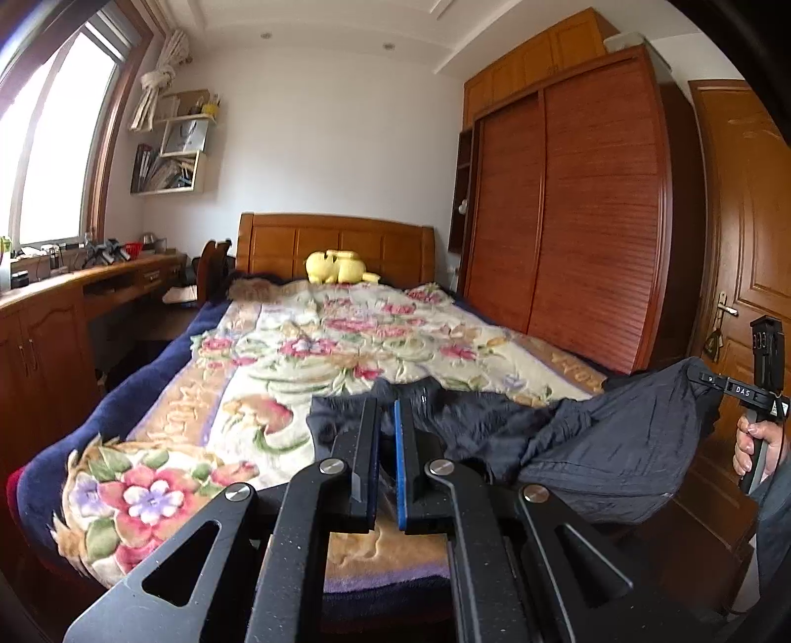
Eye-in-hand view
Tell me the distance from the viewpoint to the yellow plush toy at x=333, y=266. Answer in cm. That's 185.0 centimetres.
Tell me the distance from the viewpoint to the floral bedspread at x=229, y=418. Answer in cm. That's 54.7 centimetres.
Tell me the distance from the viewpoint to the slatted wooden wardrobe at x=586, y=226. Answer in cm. That's 103.1 centimetres.
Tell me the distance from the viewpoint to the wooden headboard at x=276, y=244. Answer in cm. That's 192.6 centimetres.
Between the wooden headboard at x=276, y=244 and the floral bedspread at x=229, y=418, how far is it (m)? Best guess: 1.641 metres.
